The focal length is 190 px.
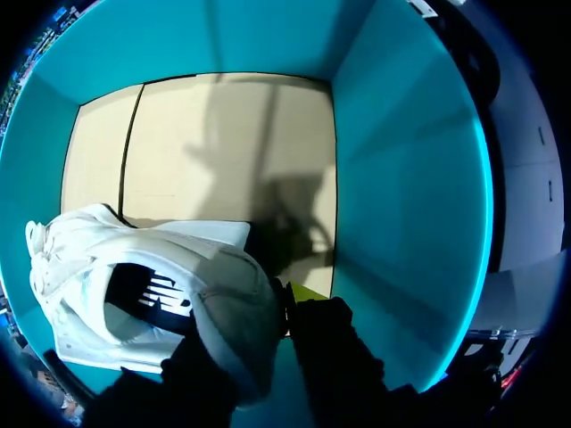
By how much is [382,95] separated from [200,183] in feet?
0.507

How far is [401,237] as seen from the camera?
85mm

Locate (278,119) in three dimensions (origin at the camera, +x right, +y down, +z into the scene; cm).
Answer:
(-0.1, -8.6, 15.9)

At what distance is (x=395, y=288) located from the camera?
8.4 centimetres

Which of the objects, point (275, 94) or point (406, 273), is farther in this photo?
point (275, 94)

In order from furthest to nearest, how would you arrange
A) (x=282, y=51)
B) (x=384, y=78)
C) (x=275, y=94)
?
(x=275, y=94) > (x=282, y=51) > (x=384, y=78)

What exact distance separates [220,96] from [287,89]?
0.217 feet

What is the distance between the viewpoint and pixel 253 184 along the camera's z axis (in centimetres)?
15.7

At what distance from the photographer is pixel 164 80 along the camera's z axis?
142 mm

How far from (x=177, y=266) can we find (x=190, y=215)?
9.2 cm

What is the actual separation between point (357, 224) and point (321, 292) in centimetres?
7.9

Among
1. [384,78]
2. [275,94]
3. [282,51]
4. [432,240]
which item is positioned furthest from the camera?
[275,94]

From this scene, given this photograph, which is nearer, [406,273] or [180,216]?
[406,273]

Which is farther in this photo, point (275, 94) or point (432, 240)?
point (275, 94)

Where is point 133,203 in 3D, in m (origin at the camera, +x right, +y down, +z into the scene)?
(-0.140, -0.009, 0.141)

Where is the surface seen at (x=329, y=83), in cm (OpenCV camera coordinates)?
(5.4, -14.1, 16.4)

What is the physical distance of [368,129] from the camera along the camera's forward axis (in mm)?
112

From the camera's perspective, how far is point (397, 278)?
0.277 feet

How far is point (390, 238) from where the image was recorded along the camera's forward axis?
9.4 cm

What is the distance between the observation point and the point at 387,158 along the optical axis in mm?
95

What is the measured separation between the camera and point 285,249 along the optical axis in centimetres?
16.2

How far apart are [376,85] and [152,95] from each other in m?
0.214

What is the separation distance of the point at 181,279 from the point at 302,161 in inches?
5.32
